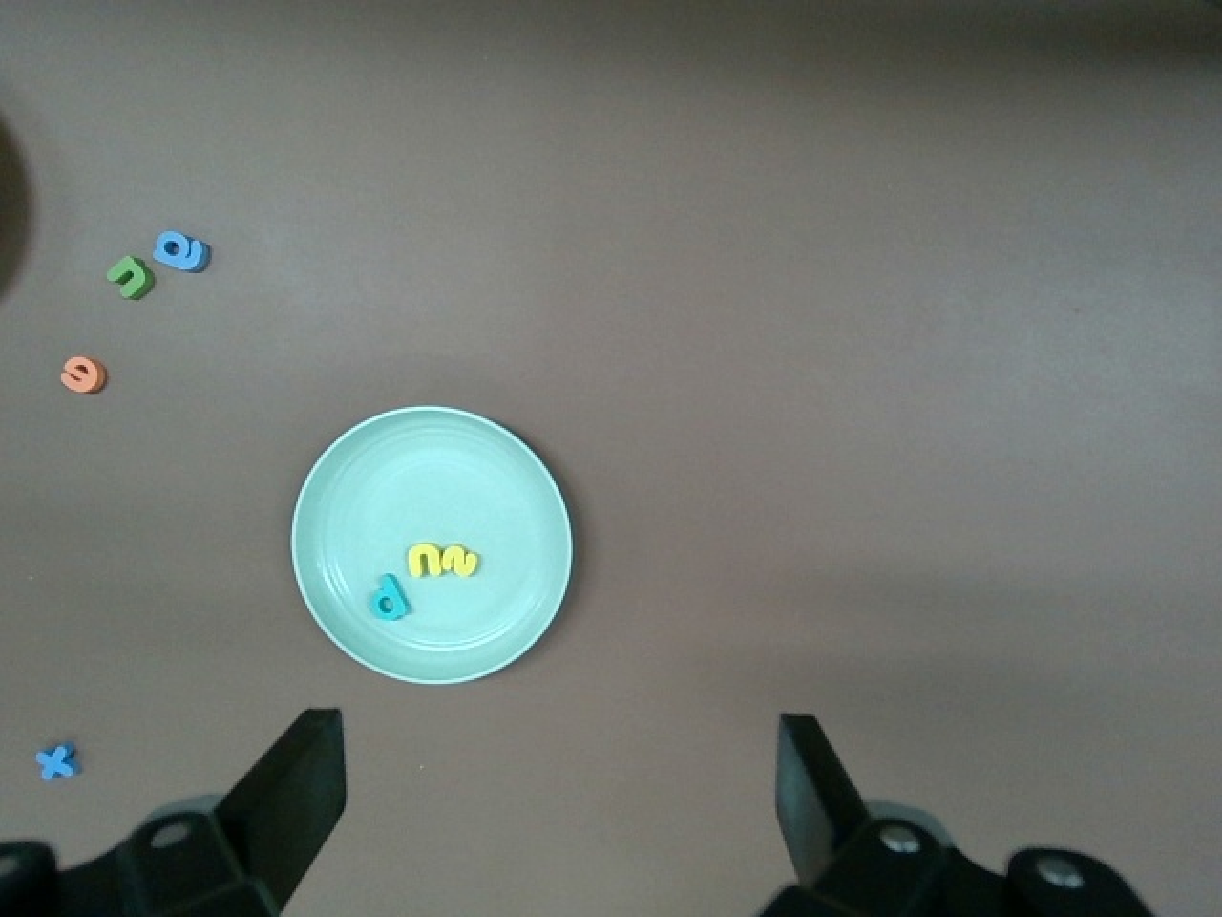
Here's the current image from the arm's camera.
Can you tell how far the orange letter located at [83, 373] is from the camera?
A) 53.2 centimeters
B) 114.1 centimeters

A

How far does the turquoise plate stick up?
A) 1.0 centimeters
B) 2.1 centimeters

B

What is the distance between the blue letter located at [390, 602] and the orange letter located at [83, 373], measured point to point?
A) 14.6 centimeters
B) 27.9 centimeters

B

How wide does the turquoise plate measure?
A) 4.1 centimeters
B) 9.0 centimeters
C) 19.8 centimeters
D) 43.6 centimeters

C

